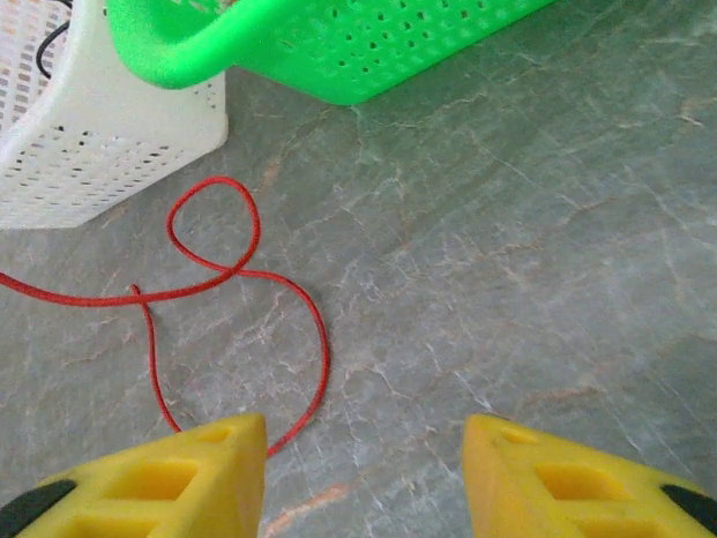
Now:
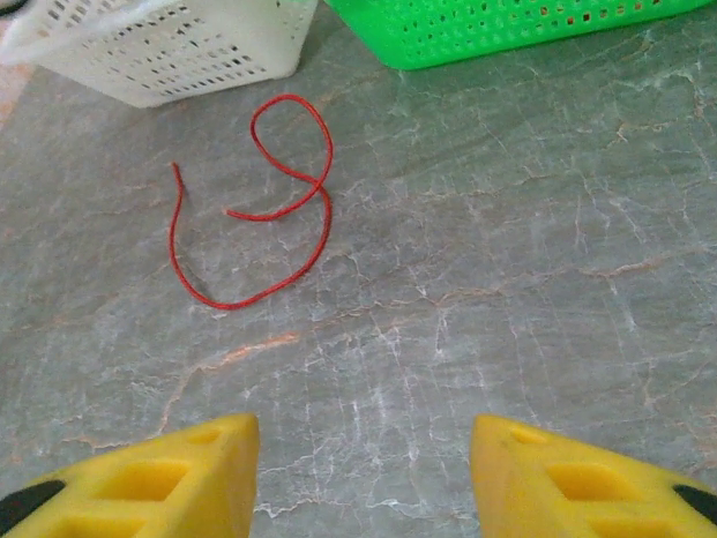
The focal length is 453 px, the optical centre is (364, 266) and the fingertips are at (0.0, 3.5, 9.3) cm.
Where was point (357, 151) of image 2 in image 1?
[335, 223]
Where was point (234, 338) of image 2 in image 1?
[271, 501]
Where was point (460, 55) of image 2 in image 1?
[422, 66]
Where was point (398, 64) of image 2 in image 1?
[348, 99]
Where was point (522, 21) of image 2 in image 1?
[495, 2]
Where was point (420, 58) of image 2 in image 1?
[373, 85]
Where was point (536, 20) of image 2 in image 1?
out of view
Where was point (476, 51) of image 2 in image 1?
[441, 55]
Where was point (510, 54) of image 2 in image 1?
[486, 43]
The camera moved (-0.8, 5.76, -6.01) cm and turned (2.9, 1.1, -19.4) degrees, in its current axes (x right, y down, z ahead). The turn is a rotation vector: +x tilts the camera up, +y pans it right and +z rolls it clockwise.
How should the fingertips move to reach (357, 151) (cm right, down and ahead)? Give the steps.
Match in image 1: (335, 223)
Lens distortion: small
Corrected for the turn = (335, 223) rotated by (-2.9, -1.1, 19.4) degrees = (339, 237)
Parallax in y = 237 − 151 = 86 px
Pixels from centre = 237 − 266 = -29 px
Depth = (focal length × move down − pixels from centre × move ahead) ÷ parallax = (453 × 5.76 − (-29) × (-6.01)) ÷ 86 = (2609.28 − 174.29) ÷ 86 = 2434.99 ÷ 86 = 28.3 cm
Right of the camera = (x − centre x) × depth ÷ focal length = (357 − 364) × 28.3 ÷ 453 = -0.4 cm
Down from the camera = (y − centre y) × depth ÷ focal length = (151 − 266) × 28.3 ÷ 453 = -7.2 cm
From the fingertips = (right, down, depth) − fingertips = (-0.4, -7.2, 28.3) − (0.0, 3.5, 9.3) = (-0.4, -10.7, 19.0) cm
If I closed now, would that point be between the fingertips? no
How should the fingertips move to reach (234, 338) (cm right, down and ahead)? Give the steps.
Match in image 1: (271, 501)
Lens distortion: small
Corrected for the turn = (271, 501) rotated by (-2.9, -1.1, 19.4) degrees = (180, 484)
Parallax in y = 484 − 338 = 146 px
Pixels from centre = 484 − 266 = 218 px
Depth = (focal length × move down − pixels from centre × move ahead) ÷ parallax = (453 × 5.76 − 218 × (-6.01)) ÷ 146 = (2609.28 − (-1310.18)) ÷ 146 = 3919.46 ÷ 146 = 26.8 cm
Right of the camera = (x − centre x) × depth ÷ focal length = (234 − 364) × 26.8 ÷ 453 = -7.7 cm
Down from the camera = (y − centre y) × depth ÷ focal length = (338 − 266) × 26.8 ÷ 453 = 4.3 cm
From the fingertips = (right, down, depth) − fingertips = (-7.7, 4.3, 26.8) − (0.0, 3.5, 9.3) = (-7.7, 0.8, 17.5) cm
If I closed now, would that point be between the fingertips? no
